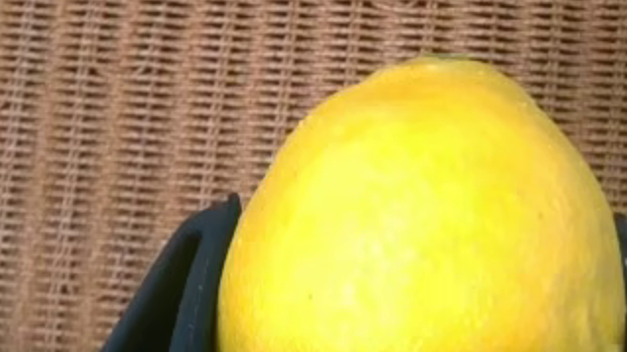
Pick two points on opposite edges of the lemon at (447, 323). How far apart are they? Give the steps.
Real size ≈ 6.2 cm
Edges: (219, 323), (622, 323)
Size in pixels = 622 - 219 = 403 px
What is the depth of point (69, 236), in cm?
26.9
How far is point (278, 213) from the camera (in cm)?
9.7
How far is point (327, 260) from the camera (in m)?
0.089
